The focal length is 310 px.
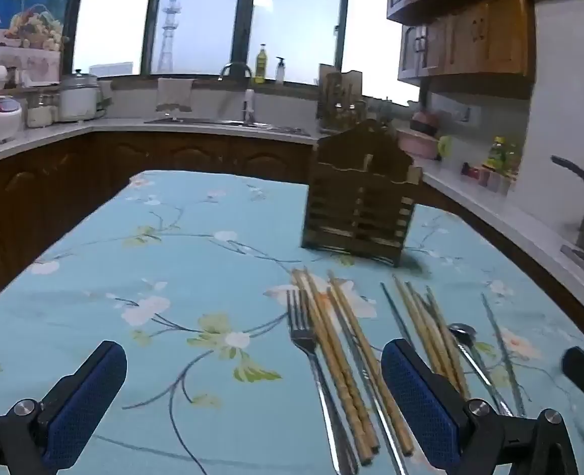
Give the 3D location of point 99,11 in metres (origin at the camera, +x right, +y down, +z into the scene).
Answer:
(-1.340, -1.724, 1.515)

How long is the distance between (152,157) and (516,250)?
57.10 inches

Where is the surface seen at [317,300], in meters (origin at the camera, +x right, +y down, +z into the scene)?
(0.027, 0.063, 0.313)

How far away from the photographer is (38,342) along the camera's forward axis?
176 millimetres

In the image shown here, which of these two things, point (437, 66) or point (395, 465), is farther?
point (437, 66)

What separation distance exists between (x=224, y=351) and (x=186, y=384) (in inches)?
1.77

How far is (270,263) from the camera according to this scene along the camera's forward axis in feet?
1.202

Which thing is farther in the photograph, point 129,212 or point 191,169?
point 191,169

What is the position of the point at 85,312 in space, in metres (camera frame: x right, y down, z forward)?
(-0.180, 0.065, 0.224)

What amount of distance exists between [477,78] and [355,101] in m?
0.749

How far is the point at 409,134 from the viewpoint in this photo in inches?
66.02

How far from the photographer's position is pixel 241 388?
19.7 centimetres

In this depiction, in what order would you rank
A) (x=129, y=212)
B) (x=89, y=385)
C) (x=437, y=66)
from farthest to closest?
(x=437, y=66), (x=129, y=212), (x=89, y=385)

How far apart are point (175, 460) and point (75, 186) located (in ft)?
4.835

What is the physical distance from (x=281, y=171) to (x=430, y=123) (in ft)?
3.292

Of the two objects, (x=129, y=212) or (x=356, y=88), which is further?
(x=356, y=88)

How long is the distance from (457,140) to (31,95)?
2256mm

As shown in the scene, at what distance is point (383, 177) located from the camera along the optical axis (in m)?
0.378

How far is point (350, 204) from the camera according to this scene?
39.9 centimetres

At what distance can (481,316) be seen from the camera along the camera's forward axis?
12.94 inches

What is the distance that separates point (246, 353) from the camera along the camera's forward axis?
22.8 centimetres

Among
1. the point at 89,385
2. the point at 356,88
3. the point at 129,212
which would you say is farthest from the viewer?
the point at 356,88

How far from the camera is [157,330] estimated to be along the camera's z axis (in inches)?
9.03
